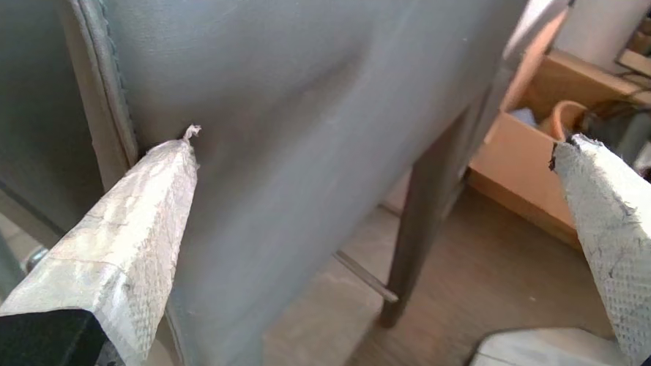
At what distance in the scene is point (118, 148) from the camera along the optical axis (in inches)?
6.22

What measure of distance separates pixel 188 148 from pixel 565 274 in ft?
3.24

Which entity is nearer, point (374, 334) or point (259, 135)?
point (259, 135)

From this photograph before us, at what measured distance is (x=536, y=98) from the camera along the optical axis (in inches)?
37.19

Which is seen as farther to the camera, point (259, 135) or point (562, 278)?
point (562, 278)

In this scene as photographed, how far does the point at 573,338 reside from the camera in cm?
56.5

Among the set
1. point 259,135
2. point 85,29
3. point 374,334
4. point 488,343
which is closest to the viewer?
point 85,29

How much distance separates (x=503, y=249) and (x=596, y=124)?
307mm

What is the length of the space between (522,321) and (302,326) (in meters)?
0.41

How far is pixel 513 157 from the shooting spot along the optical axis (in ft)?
2.85

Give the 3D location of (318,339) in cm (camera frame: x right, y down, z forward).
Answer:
(-1.1, 26.6, 80.8)

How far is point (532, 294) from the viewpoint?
920mm

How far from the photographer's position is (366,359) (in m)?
0.80

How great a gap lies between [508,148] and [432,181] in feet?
1.25

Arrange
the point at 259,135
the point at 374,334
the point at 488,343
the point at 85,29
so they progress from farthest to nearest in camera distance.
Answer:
1. the point at 374,334
2. the point at 488,343
3. the point at 259,135
4. the point at 85,29

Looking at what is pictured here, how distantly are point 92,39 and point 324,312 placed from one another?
0.76 metres

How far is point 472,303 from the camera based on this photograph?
2.904 feet

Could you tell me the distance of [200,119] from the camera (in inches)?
6.59

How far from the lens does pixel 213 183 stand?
0.19 m

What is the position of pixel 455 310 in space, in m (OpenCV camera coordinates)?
(0.241, 0.234, 0.870)

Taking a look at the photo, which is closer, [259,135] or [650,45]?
[259,135]

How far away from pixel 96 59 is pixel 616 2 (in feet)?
3.17

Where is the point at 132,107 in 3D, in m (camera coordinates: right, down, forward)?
(-0.061, -0.024, 0.150)
